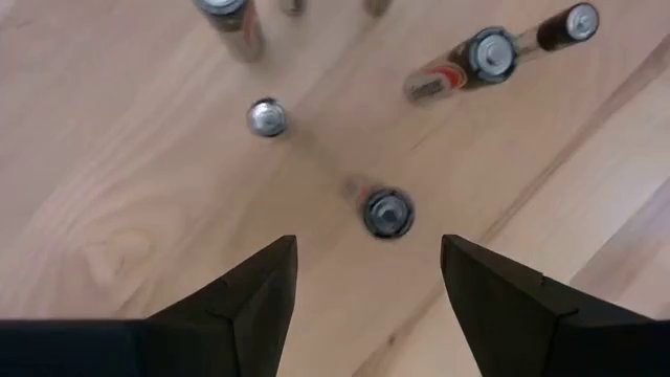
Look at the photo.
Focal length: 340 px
| gap fingertips the battery near 477,66 | 6 cm |
